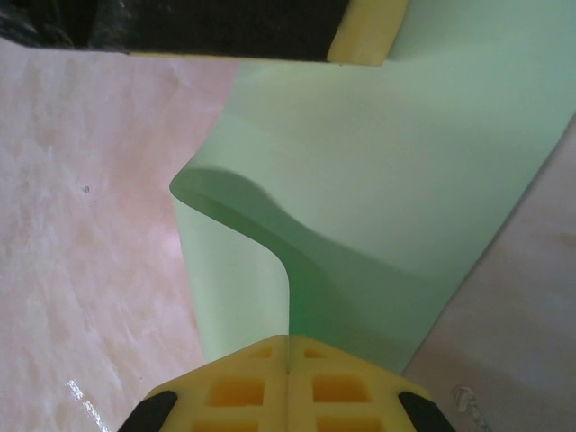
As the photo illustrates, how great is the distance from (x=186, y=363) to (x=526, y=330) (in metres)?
0.110

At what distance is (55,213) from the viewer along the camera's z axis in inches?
7.29

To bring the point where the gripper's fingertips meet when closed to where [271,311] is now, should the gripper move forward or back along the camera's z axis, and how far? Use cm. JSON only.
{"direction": "forward", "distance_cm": 2.0}

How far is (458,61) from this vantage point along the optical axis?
0.087m

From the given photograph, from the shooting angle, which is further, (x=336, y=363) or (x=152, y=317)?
(x=152, y=317)

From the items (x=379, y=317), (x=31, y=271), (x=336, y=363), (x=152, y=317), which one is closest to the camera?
(x=336, y=363)

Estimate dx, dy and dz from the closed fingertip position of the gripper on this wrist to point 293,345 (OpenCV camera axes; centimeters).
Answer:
(0.1, -0.6, -1.0)

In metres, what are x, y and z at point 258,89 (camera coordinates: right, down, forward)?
(-0.010, -0.044, 0.119)

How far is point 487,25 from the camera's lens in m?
0.084

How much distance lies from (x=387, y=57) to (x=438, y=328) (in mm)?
73

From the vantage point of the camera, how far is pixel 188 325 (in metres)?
0.132

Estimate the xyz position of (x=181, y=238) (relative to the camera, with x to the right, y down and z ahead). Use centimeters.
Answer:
(-4.1, 0.7, 13.5)

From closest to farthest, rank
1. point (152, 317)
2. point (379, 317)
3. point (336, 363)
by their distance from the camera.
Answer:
point (336, 363), point (379, 317), point (152, 317)

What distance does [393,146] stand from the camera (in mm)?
95

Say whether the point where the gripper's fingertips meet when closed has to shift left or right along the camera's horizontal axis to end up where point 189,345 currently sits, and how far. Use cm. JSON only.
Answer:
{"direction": "left", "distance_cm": 3.7}

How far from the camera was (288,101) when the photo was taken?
113 mm

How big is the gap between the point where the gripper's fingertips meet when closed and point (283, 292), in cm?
2.2

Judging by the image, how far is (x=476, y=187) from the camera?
0.084 meters

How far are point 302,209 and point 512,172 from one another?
0.055m

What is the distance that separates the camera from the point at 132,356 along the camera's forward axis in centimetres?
14.8

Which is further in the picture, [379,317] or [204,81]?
[204,81]

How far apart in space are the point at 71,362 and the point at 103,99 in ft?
0.423

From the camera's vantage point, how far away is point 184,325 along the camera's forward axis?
0.436ft

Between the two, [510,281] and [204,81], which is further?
[204,81]

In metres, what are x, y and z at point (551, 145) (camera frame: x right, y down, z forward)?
(0.058, -0.016, 0.077)

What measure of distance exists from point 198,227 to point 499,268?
0.096 meters

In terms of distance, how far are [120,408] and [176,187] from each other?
99mm
